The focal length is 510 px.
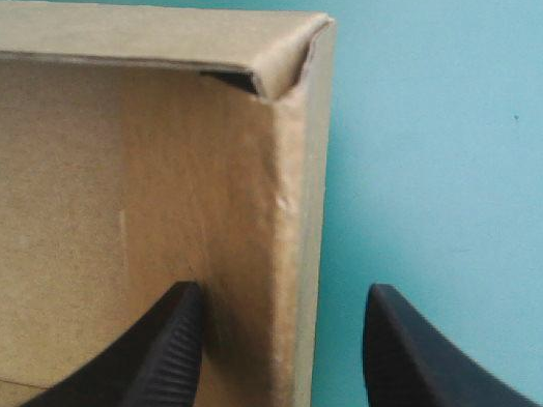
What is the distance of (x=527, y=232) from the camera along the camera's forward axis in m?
0.230

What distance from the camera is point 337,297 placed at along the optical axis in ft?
0.793

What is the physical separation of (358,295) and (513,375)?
0.245ft

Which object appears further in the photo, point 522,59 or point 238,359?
point 522,59

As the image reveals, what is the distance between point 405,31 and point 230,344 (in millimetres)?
183

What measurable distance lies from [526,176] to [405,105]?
6.3 cm

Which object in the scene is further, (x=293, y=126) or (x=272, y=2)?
(x=272, y=2)

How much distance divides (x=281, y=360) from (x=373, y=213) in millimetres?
145

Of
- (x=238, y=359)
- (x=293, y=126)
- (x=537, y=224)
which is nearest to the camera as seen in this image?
(x=293, y=126)

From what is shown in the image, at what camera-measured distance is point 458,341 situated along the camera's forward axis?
23.3 cm

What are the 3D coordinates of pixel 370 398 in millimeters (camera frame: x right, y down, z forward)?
(22, 43, 116)

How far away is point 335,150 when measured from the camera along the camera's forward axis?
245mm

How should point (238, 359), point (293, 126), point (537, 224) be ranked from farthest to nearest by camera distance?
point (537, 224)
point (238, 359)
point (293, 126)

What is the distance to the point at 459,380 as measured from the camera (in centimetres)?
8.0

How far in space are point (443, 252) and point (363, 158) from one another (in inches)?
2.22

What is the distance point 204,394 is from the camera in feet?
0.457

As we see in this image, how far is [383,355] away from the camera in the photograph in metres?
0.104

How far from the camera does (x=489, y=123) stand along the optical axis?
23.5 cm

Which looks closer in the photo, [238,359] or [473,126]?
[238,359]

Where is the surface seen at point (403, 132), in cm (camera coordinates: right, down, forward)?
(6.2, -3.4, 24.0)

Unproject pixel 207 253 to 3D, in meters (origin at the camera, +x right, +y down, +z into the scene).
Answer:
(-0.015, 0.011, 0.119)

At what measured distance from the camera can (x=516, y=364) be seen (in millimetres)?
229

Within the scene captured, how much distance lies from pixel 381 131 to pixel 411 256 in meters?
0.060
